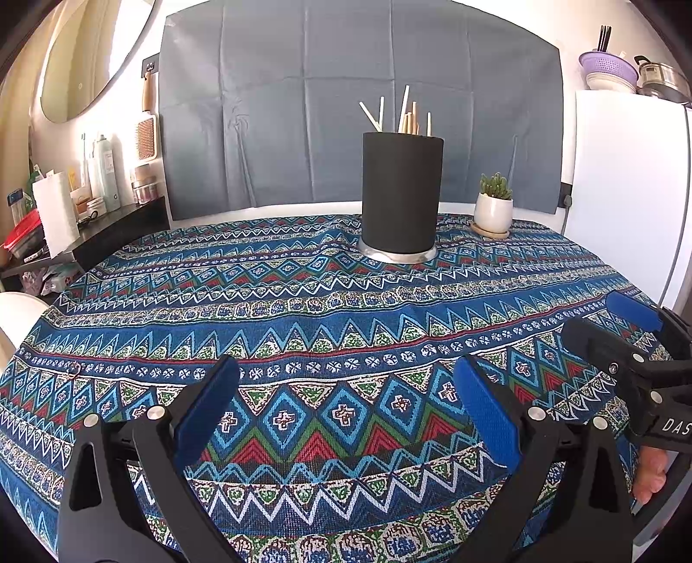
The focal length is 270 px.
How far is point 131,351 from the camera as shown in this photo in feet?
0.610

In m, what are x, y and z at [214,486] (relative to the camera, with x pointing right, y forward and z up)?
(-0.071, 0.100, -0.111)

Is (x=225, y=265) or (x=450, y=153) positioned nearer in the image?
(x=225, y=265)

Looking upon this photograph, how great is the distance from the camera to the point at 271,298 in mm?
272

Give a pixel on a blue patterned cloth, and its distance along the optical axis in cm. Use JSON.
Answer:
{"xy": [346, 312], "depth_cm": 24.6}

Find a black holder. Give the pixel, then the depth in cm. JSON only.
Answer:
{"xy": [402, 195], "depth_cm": 30.8}

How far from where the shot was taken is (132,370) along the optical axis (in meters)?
0.165

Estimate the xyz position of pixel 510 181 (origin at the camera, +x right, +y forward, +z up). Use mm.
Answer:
(483, 625, 293)

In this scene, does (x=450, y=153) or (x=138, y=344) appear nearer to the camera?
(x=138, y=344)

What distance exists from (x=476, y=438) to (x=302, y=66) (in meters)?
0.693

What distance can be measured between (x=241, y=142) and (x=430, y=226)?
18.78 inches

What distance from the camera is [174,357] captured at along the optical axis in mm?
189

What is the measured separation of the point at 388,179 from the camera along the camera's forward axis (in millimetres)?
305

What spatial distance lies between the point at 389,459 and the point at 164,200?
0.741m

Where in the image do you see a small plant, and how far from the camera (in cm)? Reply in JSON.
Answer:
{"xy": [493, 208], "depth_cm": 42.7}

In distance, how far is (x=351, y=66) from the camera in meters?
0.463

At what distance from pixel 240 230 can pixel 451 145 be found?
0.536 meters

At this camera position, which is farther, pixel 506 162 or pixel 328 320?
pixel 506 162

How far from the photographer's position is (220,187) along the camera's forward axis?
57.6cm

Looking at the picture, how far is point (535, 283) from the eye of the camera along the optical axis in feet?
0.967
